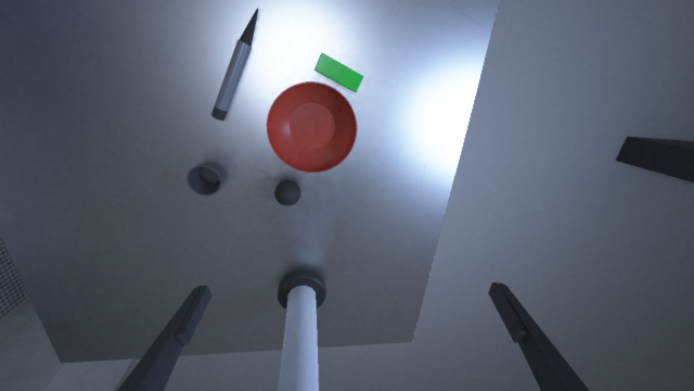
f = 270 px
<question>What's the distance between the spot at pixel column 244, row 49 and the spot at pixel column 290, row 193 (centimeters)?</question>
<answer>19 cm.</answer>
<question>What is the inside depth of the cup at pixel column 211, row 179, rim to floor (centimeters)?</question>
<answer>3 cm.</answer>
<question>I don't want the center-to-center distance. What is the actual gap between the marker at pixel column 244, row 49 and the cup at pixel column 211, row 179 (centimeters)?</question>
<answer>6 cm.</answer>
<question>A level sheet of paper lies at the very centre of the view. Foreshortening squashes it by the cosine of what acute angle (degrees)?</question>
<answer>25°.</answer>
